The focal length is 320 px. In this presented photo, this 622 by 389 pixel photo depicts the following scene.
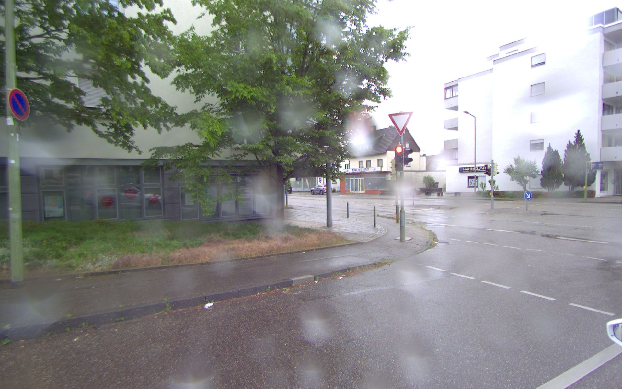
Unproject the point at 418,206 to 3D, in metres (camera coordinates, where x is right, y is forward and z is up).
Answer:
(8.26, 25.01, -0.77)

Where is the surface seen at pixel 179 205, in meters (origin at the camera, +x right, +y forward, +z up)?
(-4.90, 11.70, -0.30)

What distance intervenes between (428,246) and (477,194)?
27586 millimetres

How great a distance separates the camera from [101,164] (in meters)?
10.2

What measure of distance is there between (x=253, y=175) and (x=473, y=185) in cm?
2851

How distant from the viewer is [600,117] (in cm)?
2901

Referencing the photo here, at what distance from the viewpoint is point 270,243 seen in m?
7.58

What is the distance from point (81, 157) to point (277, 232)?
662 cm

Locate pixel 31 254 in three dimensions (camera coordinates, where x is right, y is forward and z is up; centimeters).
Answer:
(-480, 543, -94)

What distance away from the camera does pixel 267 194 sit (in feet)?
43.6

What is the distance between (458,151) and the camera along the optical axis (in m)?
42.9

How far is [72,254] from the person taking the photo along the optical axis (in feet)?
18.5

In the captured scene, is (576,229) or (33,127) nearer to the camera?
(33,127)

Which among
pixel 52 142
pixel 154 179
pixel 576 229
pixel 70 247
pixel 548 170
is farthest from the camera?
pixel 548 170

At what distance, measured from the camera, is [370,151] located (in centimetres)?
5248

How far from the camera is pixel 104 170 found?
10.4m

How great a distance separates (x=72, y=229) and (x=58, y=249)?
2.29 m

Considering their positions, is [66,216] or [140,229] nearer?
[140,229]

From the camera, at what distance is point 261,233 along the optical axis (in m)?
8.48

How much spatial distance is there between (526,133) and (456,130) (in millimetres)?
10123

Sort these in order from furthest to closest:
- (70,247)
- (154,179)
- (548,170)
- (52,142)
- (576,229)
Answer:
1. (548,170)
2. (576,229)
3. (154,179)
4. (52,142)
5. (70,247)

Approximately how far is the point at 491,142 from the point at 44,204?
39784mm

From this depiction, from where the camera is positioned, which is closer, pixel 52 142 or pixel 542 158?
pixel 52 142
